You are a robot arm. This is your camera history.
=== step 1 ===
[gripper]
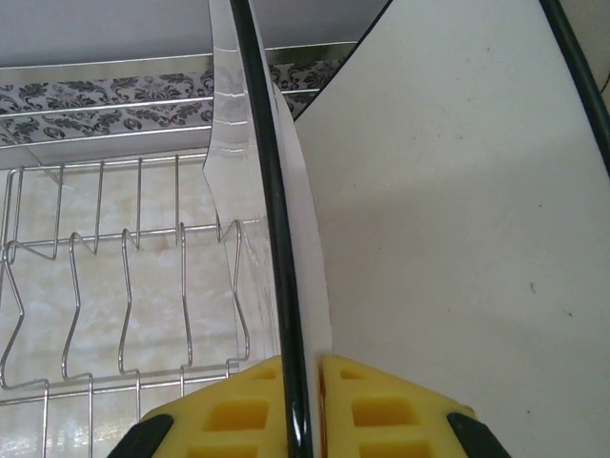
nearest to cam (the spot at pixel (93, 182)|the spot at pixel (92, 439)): the spot at pixel (92, 439)
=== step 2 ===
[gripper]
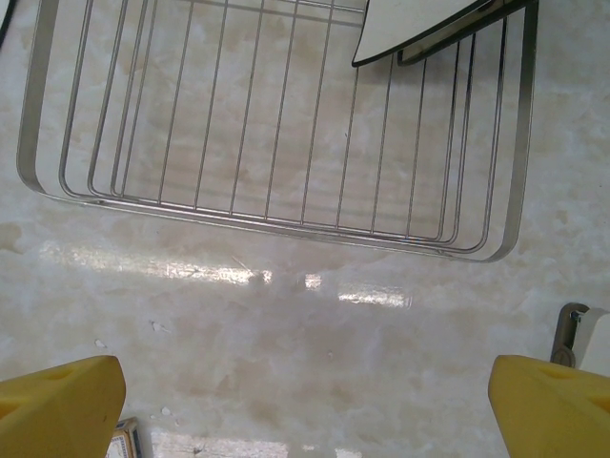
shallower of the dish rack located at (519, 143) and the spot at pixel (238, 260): the dish rack located at (519, 143)
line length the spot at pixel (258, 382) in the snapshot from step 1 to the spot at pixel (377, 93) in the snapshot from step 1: 15 cm
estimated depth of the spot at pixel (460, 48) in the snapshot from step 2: 36 cm
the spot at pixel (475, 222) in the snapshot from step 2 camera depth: 35 cm
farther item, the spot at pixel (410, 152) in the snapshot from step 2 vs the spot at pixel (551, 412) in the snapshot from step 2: the spot at pixel (410, 152) in the snapshot from step 2
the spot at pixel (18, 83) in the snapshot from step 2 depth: 34 cm
